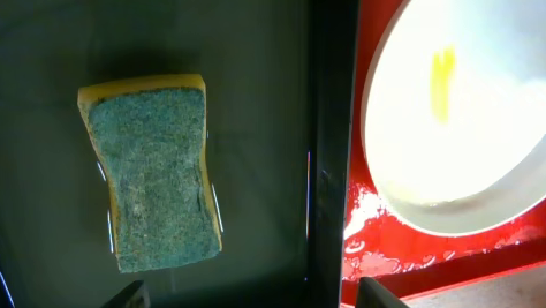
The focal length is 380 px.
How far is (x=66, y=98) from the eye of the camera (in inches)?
6.72

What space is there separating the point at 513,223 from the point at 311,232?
7.03 inches

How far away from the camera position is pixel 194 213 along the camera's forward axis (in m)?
0.186

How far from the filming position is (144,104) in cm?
15.9

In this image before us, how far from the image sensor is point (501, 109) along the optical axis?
0.833 feet

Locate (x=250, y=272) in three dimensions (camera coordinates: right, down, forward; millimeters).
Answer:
(-15, 77, 240)

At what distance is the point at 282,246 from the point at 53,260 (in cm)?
13.4

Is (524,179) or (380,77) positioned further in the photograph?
(524,179)

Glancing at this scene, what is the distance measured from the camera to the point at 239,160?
20.9 cm

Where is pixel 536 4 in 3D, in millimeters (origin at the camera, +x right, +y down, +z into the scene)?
(157, -89, 232)

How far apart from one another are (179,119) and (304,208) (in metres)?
0.104

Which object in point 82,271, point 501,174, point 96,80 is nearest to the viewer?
point 96,80

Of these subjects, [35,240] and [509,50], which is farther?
[509,50]

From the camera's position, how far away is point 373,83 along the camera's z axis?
205 mm

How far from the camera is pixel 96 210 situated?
0.635 feet

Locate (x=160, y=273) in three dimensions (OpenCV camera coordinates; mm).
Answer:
(-68, 73, 221)

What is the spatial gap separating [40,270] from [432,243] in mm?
262

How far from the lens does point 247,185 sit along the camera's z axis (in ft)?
0.710

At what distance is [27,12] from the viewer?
15.5 centimetres

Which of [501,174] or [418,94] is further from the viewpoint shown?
[501,174]

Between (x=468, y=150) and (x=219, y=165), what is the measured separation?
0.554 feet

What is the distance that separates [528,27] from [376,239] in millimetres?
163

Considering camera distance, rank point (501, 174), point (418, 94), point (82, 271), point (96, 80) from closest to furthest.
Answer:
point (96, 80) → point (82, 271) → point (418, 94) → point (501, 174)
